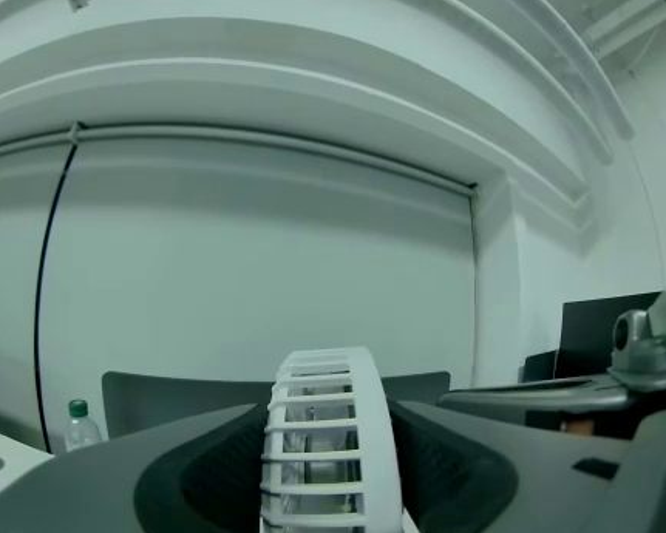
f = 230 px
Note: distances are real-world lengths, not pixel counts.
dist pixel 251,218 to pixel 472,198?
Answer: Just about 103 centimetres.
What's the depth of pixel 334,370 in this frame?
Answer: Close to 10 centimetres.
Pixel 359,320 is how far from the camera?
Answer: Pixel 359,320 sits about 78 centimetres away.
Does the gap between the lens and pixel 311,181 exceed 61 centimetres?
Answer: yes
